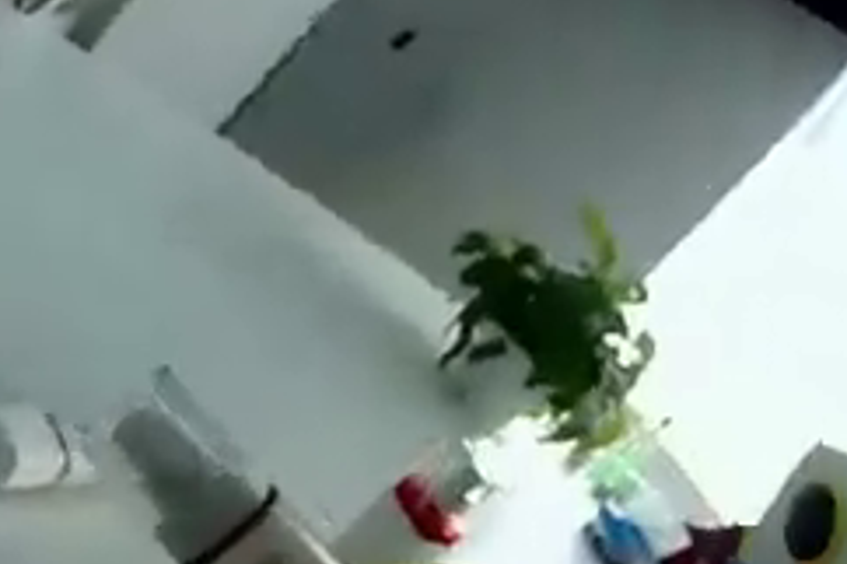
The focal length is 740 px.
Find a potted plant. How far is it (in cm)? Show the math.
Pixel: (547, 320)
Edge pixels: (522, 241), (569, 442)
Apparent span = √((569 − 522)² + (442 − 241)²) = 206 px
Physical span ≈ 32.2 cm
Distance from the camera = focal length × physical span / apparent span = 740 × 32.2 / 206 = 115.7 cm
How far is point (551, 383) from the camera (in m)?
1.060
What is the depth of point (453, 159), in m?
3.141
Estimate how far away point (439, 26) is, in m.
3.352
